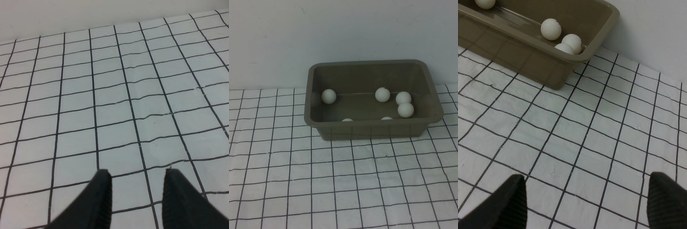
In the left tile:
* **the spot at <13, 79> camera depth:** 46.3 centimeters
* **distance camera to the spot at <35, 47>:** 53.9 centimeters
* **the spot at <136, 98> distance to camera:** 38.1 centimeters
* **range the spot at <13, 79> to the spot at <177, 113>:** 26.7 centimeters
* **the spot at <35, 47>–the spot at <142, 178> distance:** 36.0 centimeters
* **viewer distance to the spot at <50, 140>:** 34.7 centimeters
* **depth of the spot at <177, 113>:** 34.7 centimeters
* **lens-to-spot at <99, 181> distance:** 10.1 centimeters
